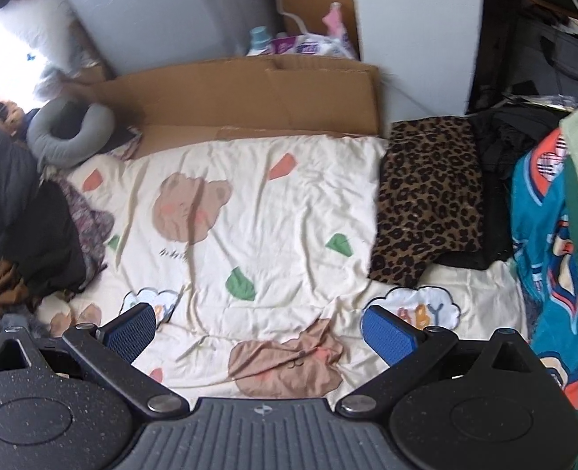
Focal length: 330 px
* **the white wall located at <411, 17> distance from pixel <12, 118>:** 114.0 cm
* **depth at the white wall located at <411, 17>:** 48.9 cm
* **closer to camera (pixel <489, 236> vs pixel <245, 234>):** pixel <489, 236>
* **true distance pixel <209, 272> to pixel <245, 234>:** 11.1 cm
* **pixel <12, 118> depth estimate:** 73.4 cm
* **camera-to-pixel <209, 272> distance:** 67.1 cm
